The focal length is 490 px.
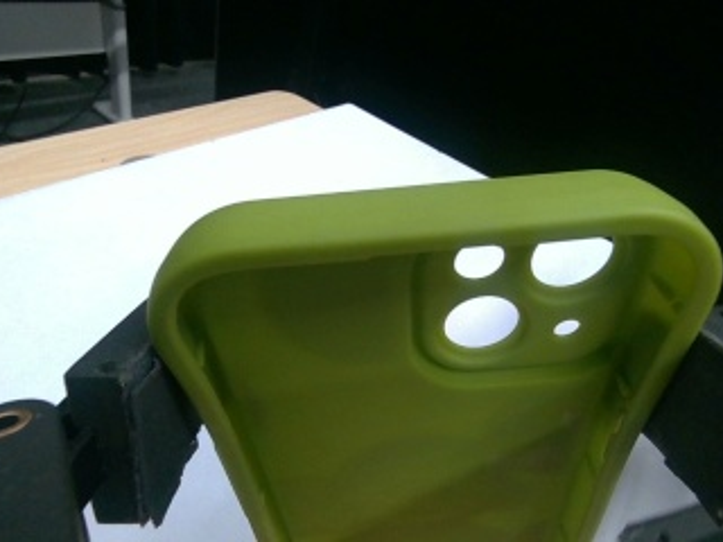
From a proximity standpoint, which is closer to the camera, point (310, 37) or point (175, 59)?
point (310, 37)

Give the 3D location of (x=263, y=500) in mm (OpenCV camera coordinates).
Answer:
(-18, 43, 91)

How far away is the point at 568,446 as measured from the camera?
3.72 inches

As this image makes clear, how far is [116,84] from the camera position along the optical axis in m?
1.654

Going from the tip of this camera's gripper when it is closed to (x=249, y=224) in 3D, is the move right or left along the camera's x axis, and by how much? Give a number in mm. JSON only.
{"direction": "left", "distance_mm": 27}

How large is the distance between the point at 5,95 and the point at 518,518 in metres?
2.133

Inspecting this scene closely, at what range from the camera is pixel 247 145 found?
438mm

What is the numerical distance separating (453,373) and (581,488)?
41 mm

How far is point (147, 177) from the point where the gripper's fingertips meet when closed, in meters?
0.319

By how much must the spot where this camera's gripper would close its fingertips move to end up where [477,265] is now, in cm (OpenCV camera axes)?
(7.8, -1.2, 26.4)

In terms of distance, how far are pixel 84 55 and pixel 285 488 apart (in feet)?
7.446

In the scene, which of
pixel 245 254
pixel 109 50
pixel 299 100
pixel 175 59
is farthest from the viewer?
pixel 175 59

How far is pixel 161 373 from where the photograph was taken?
0.073 metres

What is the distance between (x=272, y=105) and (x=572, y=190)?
547 mm

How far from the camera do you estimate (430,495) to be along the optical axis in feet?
0.335

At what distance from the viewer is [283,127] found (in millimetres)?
479

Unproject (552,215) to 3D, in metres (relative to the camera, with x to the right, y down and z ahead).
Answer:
(0.025, -0.007, 0.063)

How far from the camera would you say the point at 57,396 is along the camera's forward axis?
0.743ft

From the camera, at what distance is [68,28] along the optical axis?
1.504 m

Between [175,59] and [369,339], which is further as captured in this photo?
[175,59]

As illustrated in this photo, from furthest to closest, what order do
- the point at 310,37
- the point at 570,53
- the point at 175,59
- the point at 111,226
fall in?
the point at 175,59
the point at 310,37
the point at 570,53
the point at 111,226

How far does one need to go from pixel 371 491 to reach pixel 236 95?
1.613m

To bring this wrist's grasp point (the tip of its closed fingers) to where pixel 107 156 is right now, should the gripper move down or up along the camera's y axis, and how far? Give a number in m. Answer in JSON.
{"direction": "up", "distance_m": 0.104}

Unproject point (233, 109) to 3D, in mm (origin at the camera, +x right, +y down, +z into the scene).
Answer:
(-139, -176, 536)

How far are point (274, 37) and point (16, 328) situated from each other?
1.410 meters

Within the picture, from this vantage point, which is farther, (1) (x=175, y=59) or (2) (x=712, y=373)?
(1) (x=175, y=59)

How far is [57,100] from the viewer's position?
5.768ft
